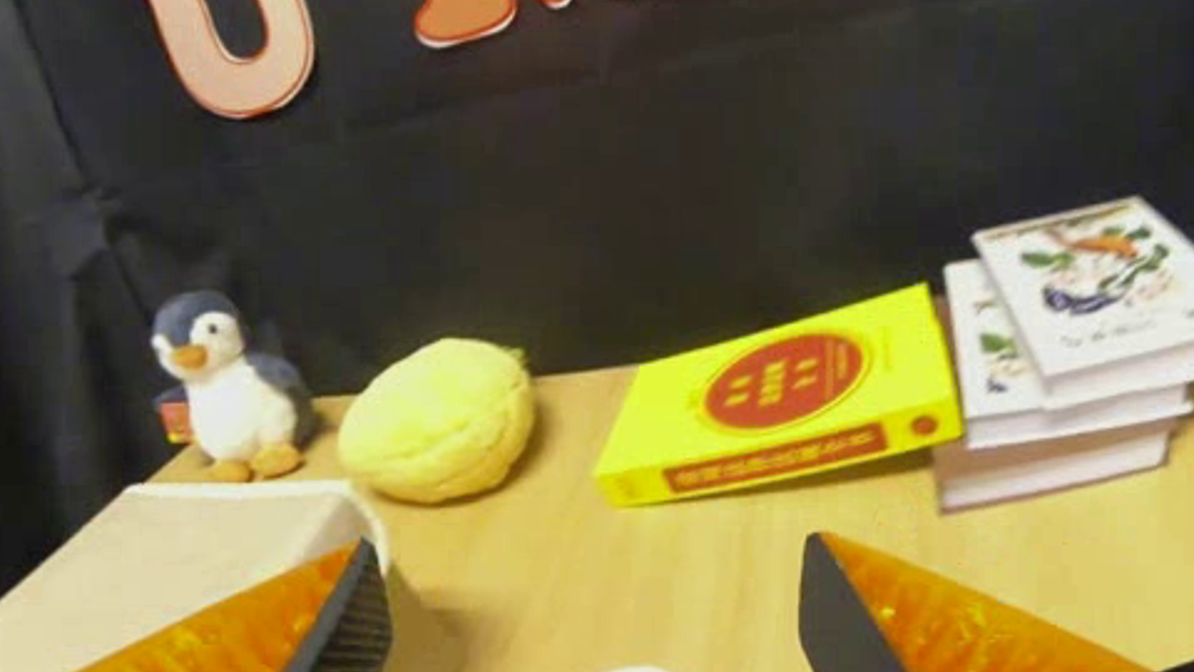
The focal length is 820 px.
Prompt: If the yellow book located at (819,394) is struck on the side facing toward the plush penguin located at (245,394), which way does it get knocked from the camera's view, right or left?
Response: Right

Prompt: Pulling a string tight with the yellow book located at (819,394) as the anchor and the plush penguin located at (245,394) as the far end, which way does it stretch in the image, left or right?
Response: Left

